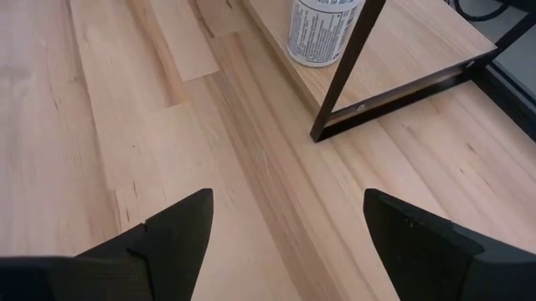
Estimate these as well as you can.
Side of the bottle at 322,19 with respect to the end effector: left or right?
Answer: Right.
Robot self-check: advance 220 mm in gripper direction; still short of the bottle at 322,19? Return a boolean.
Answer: False
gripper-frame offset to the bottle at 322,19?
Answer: Right 31 mm, up 77 mm, forward 126 mm.
